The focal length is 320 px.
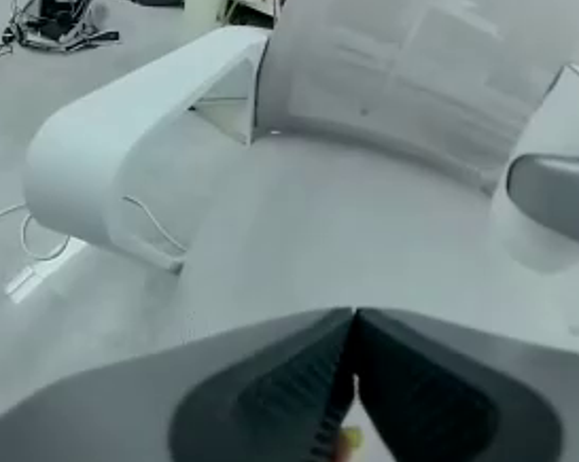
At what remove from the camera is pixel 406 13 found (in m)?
0.303

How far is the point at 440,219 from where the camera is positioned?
1.290ft

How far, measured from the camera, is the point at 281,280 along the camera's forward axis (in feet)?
0.952

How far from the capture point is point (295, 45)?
0.328 meters

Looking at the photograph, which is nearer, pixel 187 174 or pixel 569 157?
pixel 569 157

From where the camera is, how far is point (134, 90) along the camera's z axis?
19.0 cm

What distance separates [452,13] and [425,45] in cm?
5.4

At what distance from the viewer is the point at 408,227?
0.366 meters

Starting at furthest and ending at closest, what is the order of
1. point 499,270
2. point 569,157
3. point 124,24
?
point 124,24 > point 499,270 > point 569,157

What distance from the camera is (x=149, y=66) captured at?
0.709 feet

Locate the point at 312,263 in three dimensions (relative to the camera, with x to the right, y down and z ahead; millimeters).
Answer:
(21, 31, 307)

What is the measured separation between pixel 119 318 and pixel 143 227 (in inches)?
8.73

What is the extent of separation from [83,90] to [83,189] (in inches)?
45.46

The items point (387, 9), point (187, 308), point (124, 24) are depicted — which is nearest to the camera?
point (187, 308)

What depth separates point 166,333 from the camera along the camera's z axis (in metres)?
0.252

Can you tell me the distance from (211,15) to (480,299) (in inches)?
80.32

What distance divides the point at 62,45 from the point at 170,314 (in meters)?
1.420

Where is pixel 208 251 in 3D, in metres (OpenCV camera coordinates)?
(-0.072, 0.019, 0.296)

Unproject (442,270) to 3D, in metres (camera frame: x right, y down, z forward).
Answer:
(0.167, 0.050, 0.337)

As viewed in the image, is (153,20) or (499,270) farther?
(153,20)

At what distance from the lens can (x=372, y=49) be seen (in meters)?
0.336

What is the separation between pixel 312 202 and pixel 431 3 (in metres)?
0.283

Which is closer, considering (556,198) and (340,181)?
(556,198)
